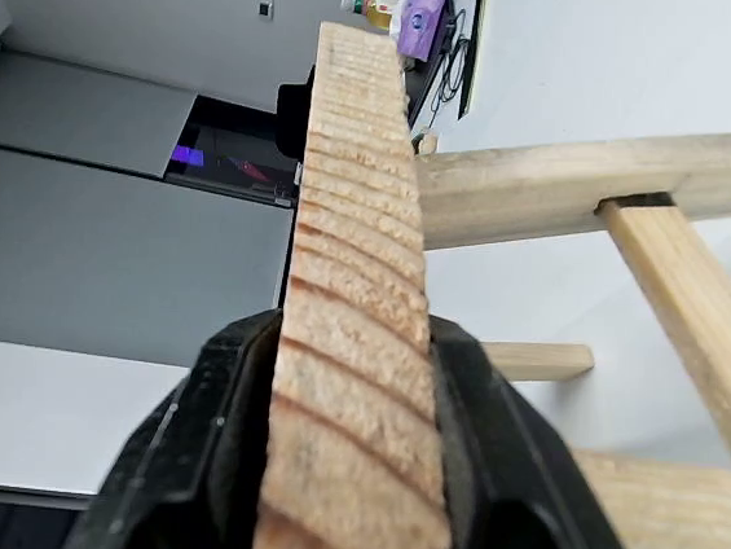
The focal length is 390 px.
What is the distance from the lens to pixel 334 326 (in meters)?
0.068

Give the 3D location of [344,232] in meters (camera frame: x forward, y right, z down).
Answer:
(0.083, -0.004, -0.009)

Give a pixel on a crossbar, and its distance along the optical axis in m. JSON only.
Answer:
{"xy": [572, 181], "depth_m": 0.117}

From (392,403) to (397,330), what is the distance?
1.3cm

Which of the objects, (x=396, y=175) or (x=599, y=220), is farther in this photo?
(x=599, y=220)

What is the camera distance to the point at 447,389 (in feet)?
0.200

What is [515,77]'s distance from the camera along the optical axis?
476 mm

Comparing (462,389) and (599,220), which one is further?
(599,220)

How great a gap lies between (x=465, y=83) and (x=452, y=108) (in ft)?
0.134

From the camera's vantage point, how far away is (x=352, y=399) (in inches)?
2.41

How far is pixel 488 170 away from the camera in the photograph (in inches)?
4.50

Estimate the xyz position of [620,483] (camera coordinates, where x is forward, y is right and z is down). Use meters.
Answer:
(0.077, 0.051, 0.042)

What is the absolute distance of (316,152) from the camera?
10.0 centimetres

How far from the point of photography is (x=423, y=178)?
111 mm

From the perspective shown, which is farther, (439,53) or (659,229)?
(439,53)

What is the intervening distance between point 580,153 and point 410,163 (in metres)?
0.057

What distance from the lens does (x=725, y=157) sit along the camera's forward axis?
125mm

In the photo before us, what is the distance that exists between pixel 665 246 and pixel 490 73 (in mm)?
512
